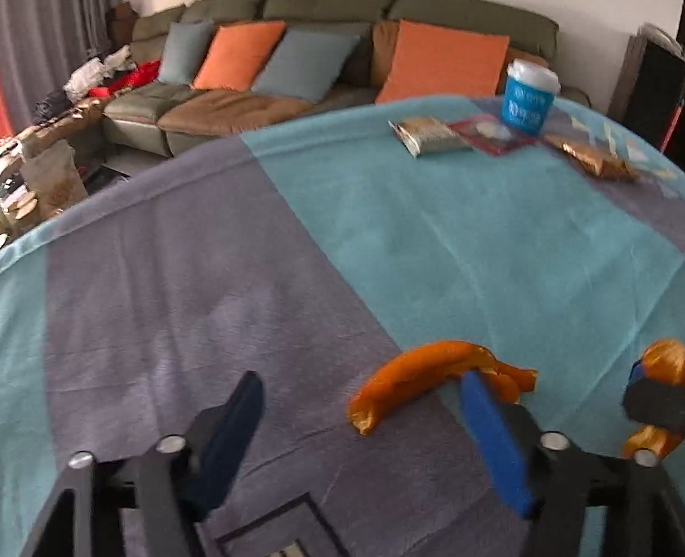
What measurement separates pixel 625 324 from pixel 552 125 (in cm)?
30.2

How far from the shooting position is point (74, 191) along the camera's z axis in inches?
27.55

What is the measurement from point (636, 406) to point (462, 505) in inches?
3.03

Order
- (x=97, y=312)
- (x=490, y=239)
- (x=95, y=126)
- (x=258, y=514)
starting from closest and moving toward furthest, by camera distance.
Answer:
(x=258, y=514), (x=97, y=312), (x=490, y=239), (x=95, y=126)

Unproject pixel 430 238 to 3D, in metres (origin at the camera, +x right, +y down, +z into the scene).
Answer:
(0.049, -0.022, 0.184)

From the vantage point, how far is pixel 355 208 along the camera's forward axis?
199 mm

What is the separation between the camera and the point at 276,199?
7.88 inches

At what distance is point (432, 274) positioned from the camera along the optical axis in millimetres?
166

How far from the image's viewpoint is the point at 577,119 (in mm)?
371

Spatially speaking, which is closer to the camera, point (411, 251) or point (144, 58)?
point (411, 251)

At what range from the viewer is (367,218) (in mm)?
193

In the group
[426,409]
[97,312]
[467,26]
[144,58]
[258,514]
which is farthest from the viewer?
[144,58]

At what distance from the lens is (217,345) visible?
0.136 metres

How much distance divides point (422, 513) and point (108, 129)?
230.5 cm

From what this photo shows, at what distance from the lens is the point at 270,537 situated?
0.087 metres

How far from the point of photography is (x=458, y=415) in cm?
11.7

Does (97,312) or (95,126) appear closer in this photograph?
(97,312)

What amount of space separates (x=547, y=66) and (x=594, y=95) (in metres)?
0.424

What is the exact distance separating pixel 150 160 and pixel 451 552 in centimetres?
198.4

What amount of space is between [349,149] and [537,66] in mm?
242

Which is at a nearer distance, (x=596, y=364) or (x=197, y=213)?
(x=596, y=364)

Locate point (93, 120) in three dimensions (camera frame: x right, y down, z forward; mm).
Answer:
(-1525, -964, 1498)

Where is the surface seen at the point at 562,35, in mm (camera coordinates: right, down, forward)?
(955, -1099, 986)
